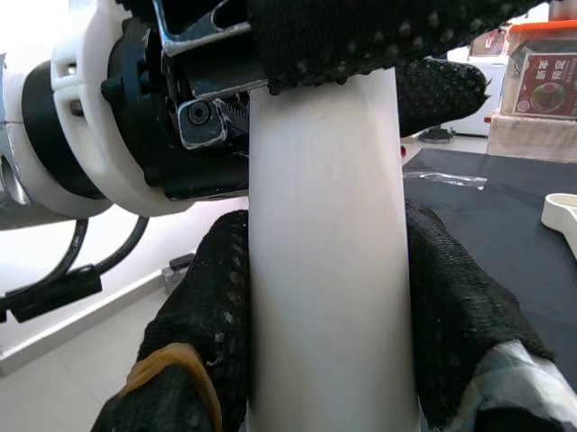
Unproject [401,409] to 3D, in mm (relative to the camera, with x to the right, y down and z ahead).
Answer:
(21, 37, 67)

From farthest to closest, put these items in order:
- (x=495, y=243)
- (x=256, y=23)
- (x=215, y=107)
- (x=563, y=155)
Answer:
(x=563, y=155) → (x=495, y=243) → (x=215, y=107) → (x=256, y=23)

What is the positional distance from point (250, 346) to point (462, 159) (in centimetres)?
83.3

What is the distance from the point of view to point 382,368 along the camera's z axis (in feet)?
0.215

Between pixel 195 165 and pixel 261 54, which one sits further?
pixel 195 165

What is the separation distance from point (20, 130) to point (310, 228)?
10.0cm

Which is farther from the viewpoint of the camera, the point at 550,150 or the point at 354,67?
the point at 550,150

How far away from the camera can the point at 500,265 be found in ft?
1.336

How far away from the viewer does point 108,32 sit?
0.326 feet

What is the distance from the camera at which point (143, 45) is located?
9.4 centimetres

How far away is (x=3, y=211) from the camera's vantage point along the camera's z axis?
124mm

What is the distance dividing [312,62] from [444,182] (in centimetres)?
66.8

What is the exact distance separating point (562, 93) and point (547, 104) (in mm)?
38

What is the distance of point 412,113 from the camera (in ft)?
0.352

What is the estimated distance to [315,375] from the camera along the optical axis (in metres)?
0.065

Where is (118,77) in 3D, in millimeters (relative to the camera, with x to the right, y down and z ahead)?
(-46, -35, 97)

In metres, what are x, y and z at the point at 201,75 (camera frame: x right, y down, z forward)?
(-0.018, -0.027, 0.073)

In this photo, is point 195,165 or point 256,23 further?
point 195,165

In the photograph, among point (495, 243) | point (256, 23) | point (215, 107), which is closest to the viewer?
point (256, 23)

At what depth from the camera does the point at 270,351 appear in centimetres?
6.8

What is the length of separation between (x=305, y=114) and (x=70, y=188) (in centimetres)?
9.1

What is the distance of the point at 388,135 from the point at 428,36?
2.1 cm

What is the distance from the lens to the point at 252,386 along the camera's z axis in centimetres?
7.1
